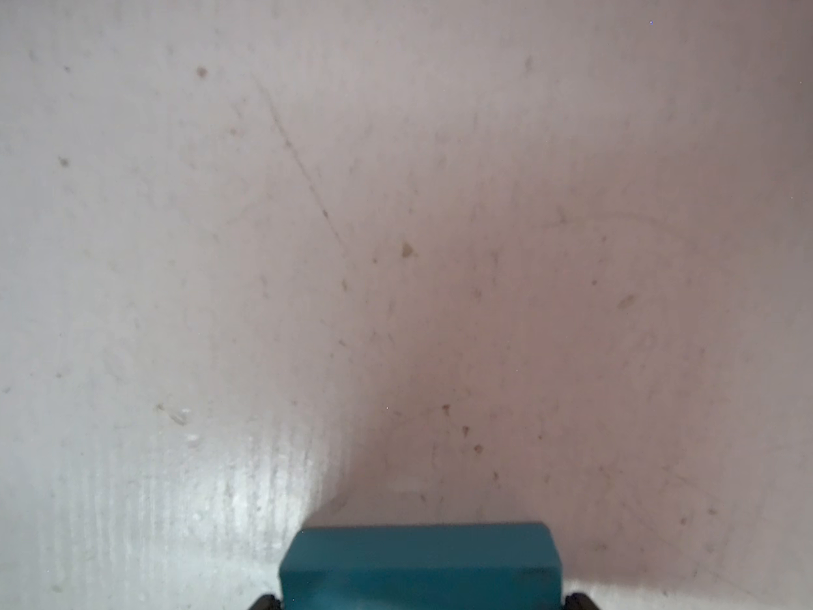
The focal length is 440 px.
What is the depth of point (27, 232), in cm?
9.0
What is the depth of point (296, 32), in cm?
8.1
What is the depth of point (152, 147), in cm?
8.6
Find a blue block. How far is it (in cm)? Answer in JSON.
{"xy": [411, 606], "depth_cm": 9.1}
